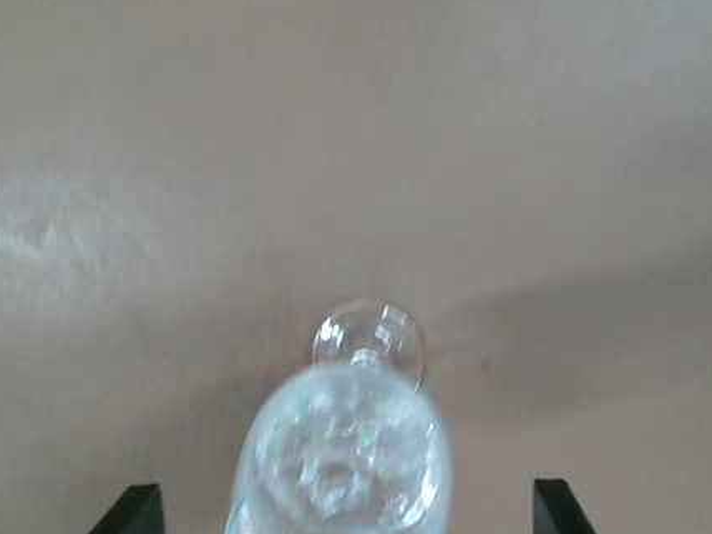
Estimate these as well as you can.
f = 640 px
Q1. What's the range from the camera to point (487, 491)? [millimeters] A rough figure will do. Digits only.
A1. 388

Q2. Depth reading at point (478, 65)? [millimeters] A rough figure will do. Digits only.
A2. 352

Q3. How far is point (342, 282) from where the picture was taken? [millimeters] A rough figure will do. Digits only.
A3. 376

